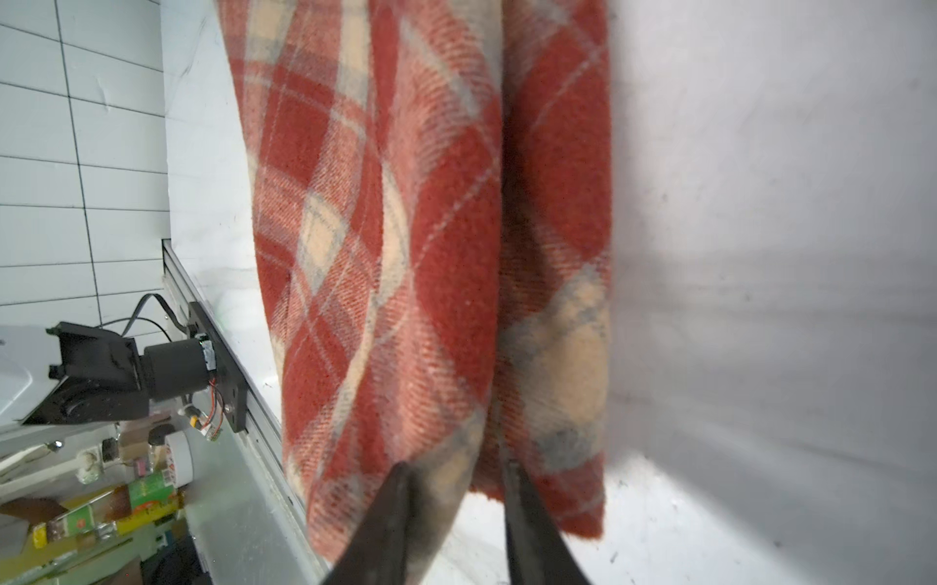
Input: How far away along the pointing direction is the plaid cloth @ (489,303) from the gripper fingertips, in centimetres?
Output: 0.9 cm
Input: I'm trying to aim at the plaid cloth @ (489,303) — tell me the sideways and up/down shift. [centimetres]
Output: right 0.7 cm, up 4.9 cm
